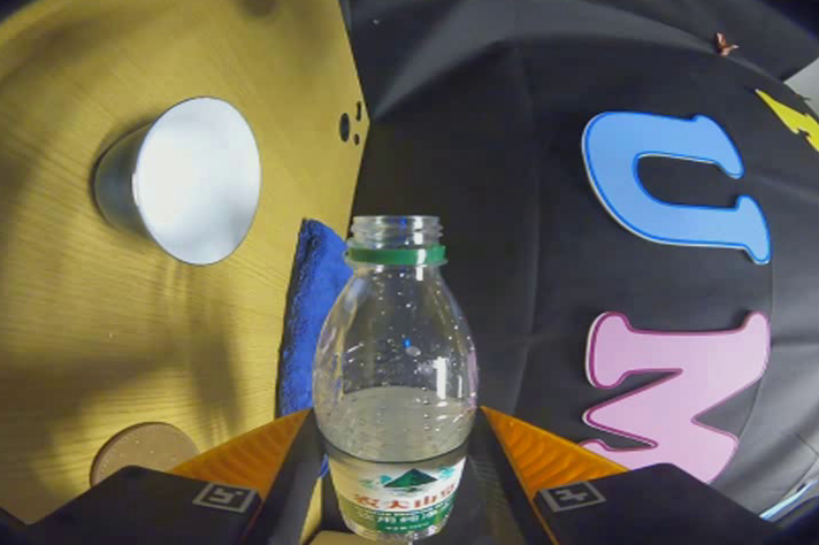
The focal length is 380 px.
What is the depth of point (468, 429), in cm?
13.0
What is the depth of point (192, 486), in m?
0.075
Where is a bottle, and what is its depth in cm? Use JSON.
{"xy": [397, 351], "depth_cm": 11.6}
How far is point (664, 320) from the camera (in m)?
0.420
